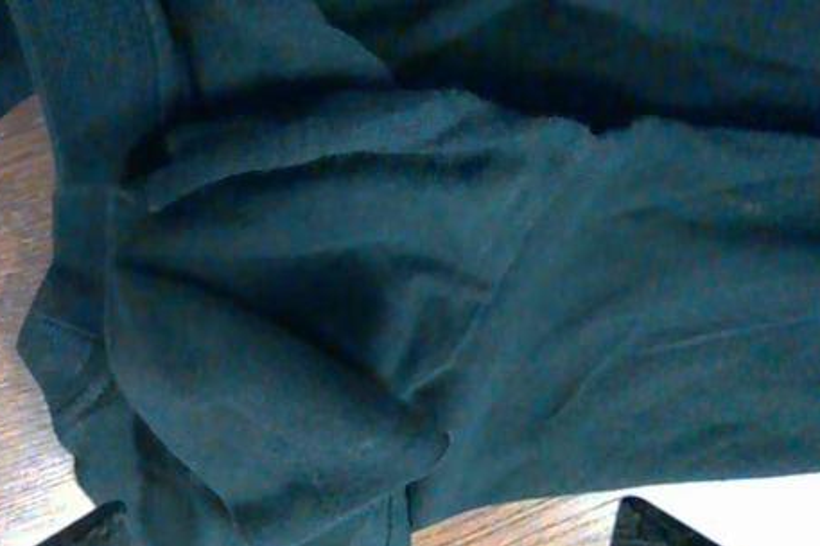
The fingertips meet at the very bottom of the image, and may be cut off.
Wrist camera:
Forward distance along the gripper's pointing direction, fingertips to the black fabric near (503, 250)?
about 0.072 m

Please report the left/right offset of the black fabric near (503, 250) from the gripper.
0.033 m right

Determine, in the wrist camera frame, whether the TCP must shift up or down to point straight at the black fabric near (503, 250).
up

